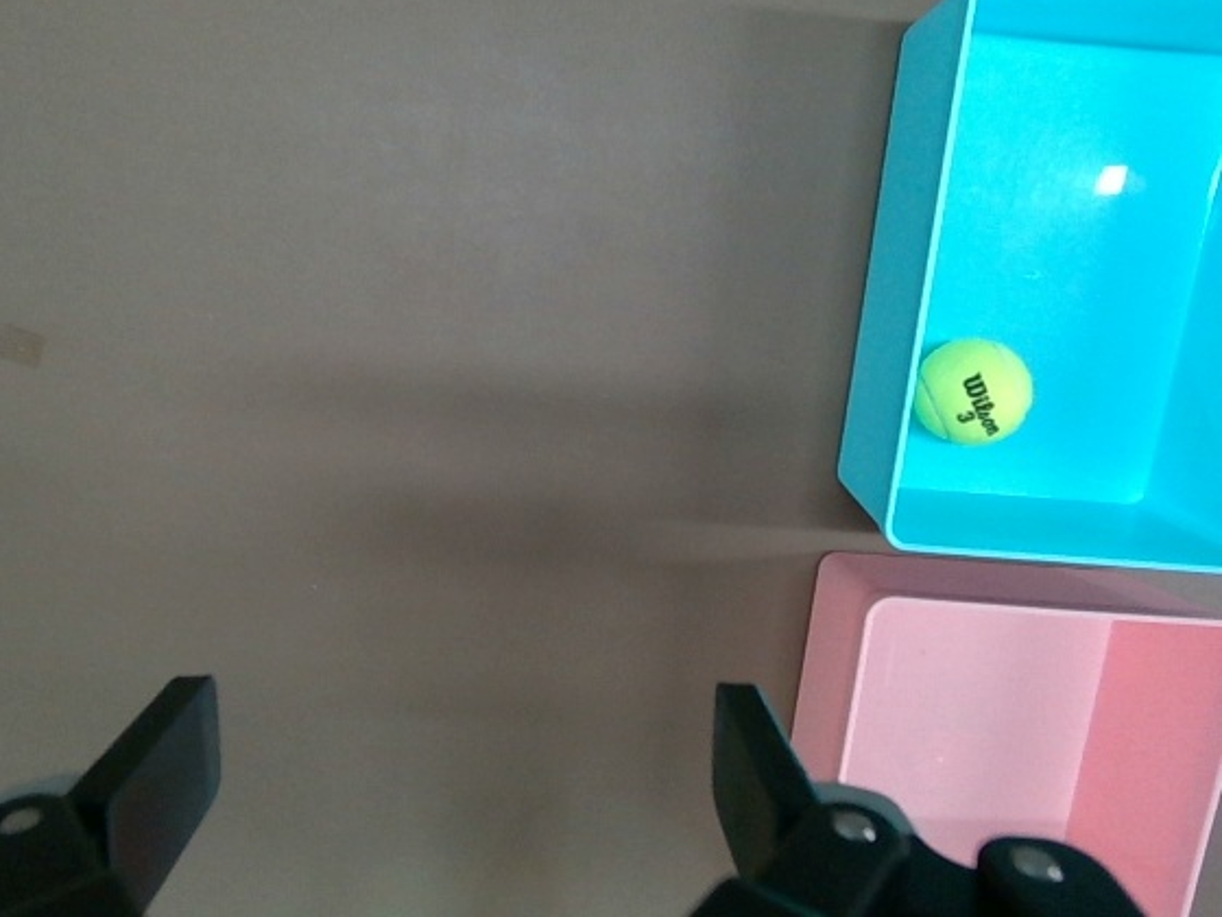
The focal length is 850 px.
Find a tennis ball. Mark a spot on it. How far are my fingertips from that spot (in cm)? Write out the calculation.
Where the fingertips would meet: pixel (473, 704), depth ≈ 16.4 cm
Tennis ball: pixel (972, 383), depth ≈ 50.6 cm
Ahead = object depth − fingertip depth = 50.6 − 16.4 = 34.2 cm
Right of the fingertips ≈ 27.8 cm
Down from the fingertips ≈ -6.8 cm
Total distance = √(ahead² + right² + down²) = √(34.2² + 27.8² + (-6.8)²) = 44.6 cm
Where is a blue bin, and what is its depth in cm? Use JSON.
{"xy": [1050, 206], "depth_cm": 54.5}
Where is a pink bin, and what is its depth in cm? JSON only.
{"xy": [1035, 699], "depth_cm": 60.7}
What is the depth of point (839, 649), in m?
0.534
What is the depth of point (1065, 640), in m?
0.600
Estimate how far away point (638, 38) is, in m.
0.523
